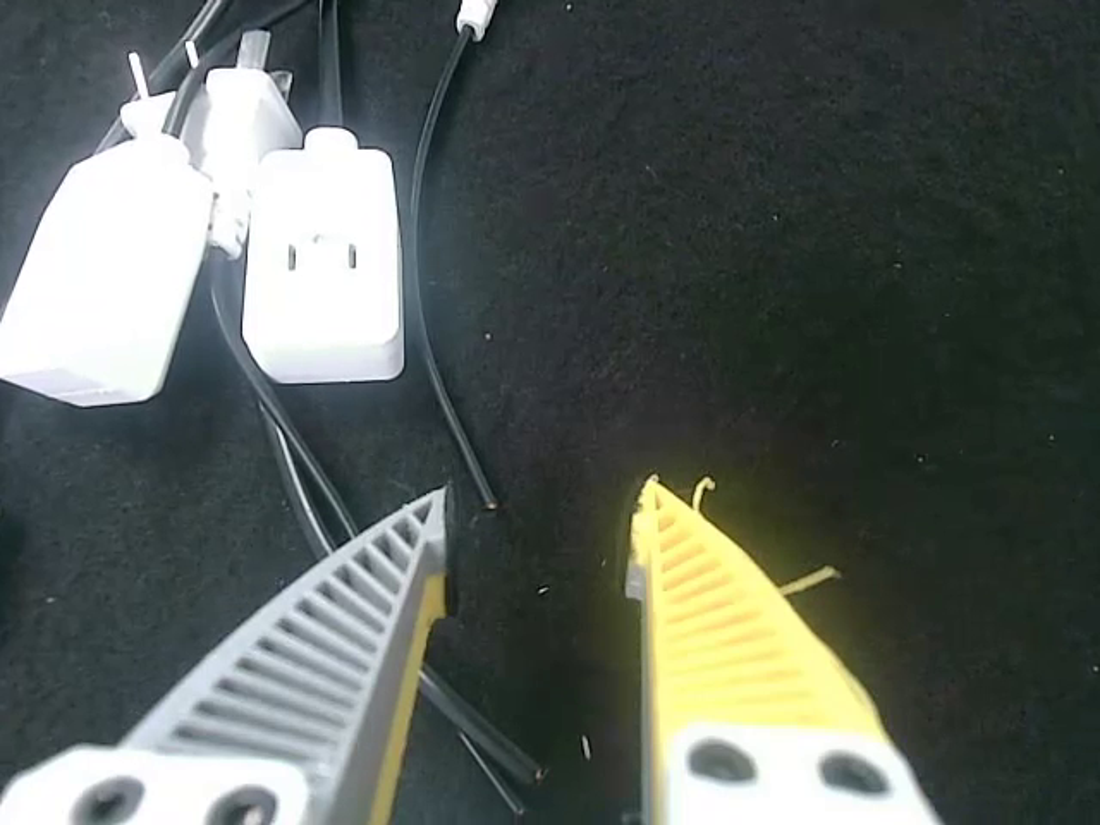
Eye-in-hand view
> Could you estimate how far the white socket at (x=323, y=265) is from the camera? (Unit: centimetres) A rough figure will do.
16 centimeters
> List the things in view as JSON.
["white electrical pieces", "dark cables", "grey gripper finger", "yellow gripper finger", "black surface"]
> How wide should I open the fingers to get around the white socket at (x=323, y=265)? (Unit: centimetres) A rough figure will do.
3 centimeters
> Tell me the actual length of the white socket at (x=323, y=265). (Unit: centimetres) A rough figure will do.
6 centimeters
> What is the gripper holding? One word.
Nothing
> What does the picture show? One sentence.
An open gripper with one grey and one yellow finger is over a black surface, near white plug-like electrical pieces and cut dark cables.
